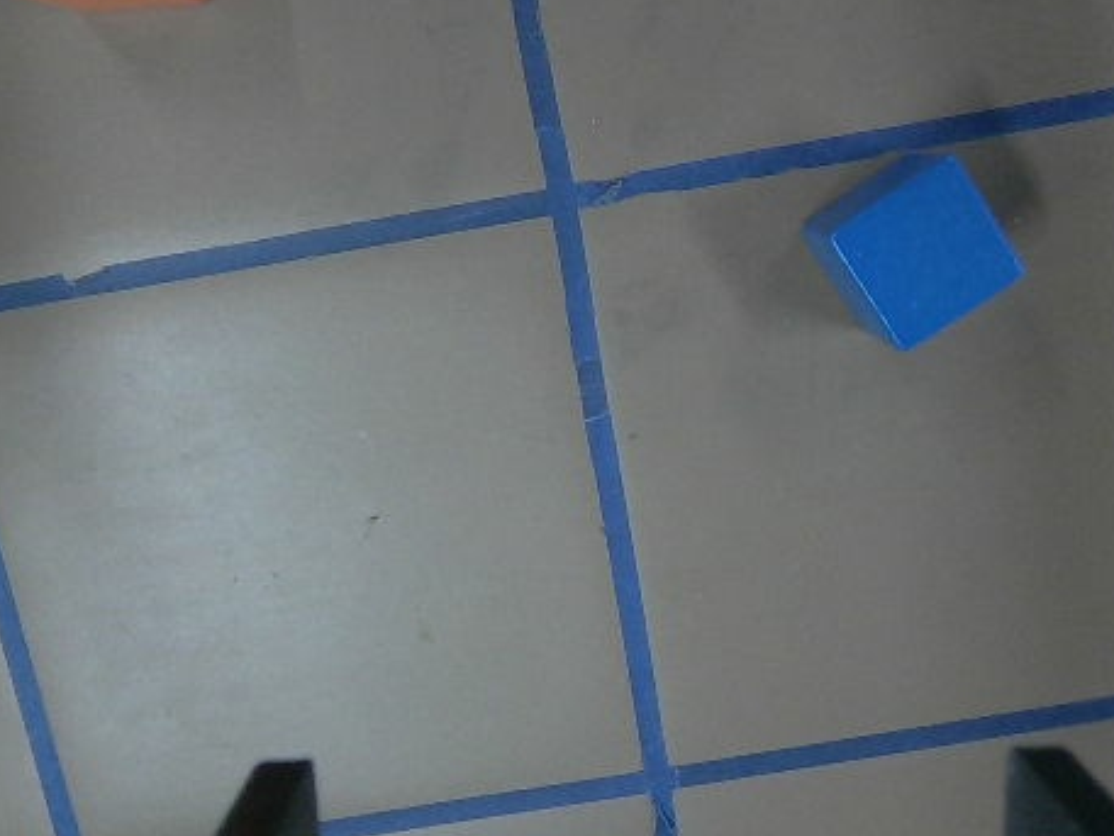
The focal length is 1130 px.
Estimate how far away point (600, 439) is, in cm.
43.9
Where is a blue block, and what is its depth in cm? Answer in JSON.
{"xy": [915, 249], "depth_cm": 37.5}
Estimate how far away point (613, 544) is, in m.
0.446
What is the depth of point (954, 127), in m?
0.417
